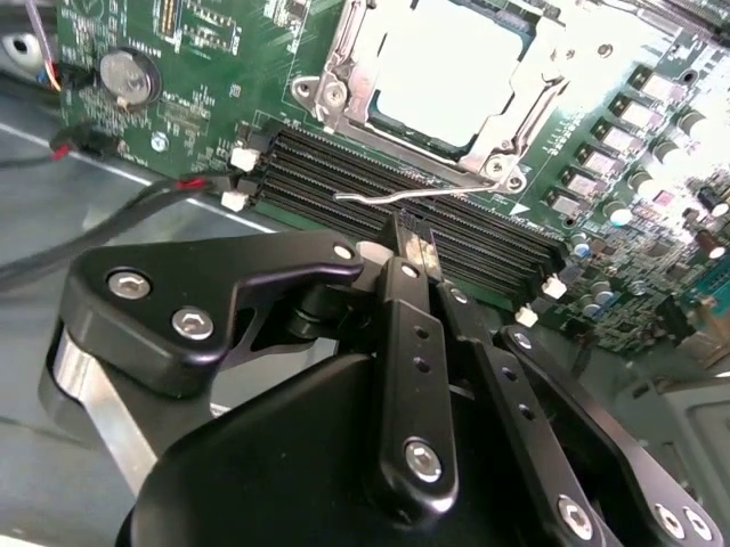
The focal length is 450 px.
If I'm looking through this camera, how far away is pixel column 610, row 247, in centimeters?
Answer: Around 20.2 cm.
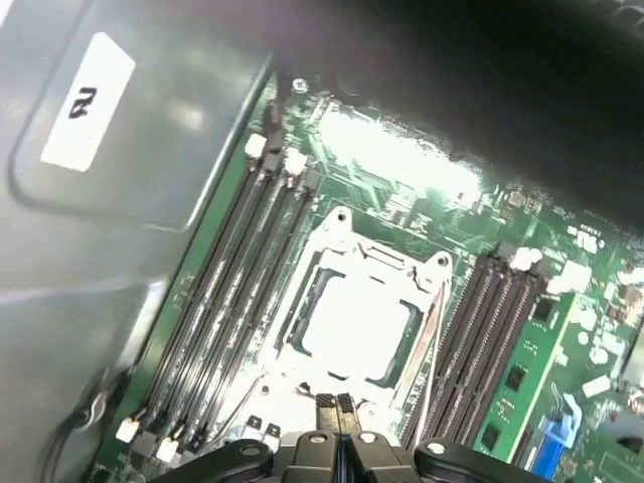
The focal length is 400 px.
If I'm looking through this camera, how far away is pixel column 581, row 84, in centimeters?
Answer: Around 20.3 cm.
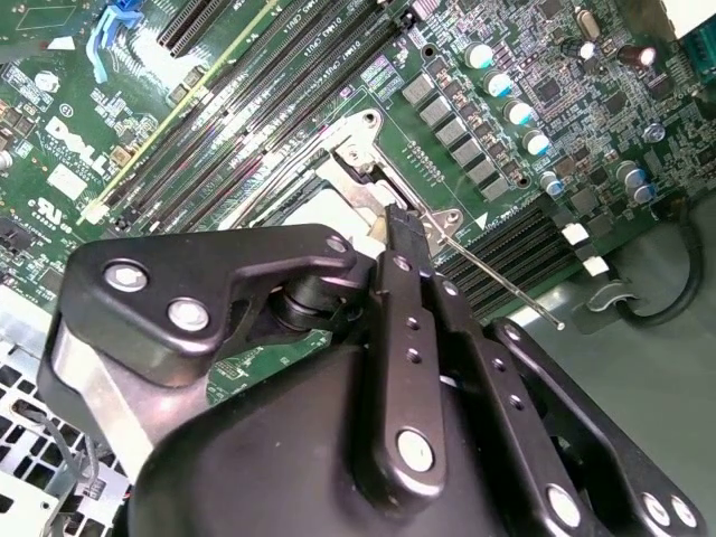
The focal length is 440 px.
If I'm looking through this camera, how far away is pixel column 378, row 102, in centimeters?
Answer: Around 16.9 cm.
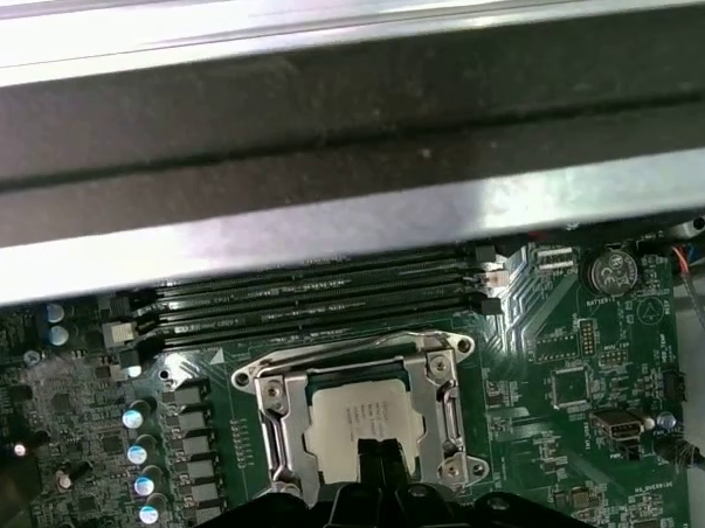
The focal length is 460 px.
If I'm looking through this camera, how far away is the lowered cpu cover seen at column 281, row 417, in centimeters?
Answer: Around 19.0 cm.
